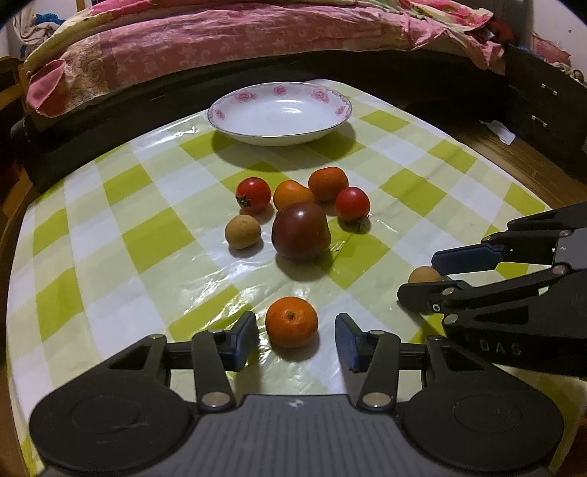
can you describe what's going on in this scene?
a black robot gripper is reaching over a table toward a small round orange item, with another black robot arm on the right. more small round items in reds, oranges and browns are grouped further back, near an empty dish. behind the table there's a dark piece of furniture with pinkish patterned fabric on it.
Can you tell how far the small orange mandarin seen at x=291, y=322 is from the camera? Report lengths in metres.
0.144
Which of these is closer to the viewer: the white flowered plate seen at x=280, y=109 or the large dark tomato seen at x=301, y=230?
large dark tomato
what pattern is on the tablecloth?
green and white checks
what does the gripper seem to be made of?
black plastic, with some metal screws
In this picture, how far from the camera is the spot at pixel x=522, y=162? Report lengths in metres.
0.812
